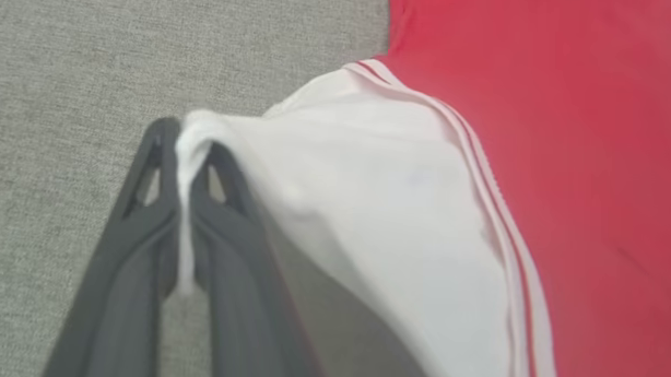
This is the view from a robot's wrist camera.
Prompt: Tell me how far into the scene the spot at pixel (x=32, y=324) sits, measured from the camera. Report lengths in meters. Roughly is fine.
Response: That's 0.16 meters.

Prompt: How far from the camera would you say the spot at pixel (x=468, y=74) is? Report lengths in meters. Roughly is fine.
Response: It's roughly 0.28 meters from the lens.

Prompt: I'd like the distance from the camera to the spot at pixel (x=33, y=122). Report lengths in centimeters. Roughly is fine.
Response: I'd say 19 centimeters.

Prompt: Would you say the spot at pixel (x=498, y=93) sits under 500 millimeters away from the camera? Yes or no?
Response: yes

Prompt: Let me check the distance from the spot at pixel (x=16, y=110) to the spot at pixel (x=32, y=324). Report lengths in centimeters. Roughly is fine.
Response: It's about 8 centimeters.

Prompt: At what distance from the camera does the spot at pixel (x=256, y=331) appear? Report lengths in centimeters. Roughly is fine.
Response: It's about 7 centimeters away.

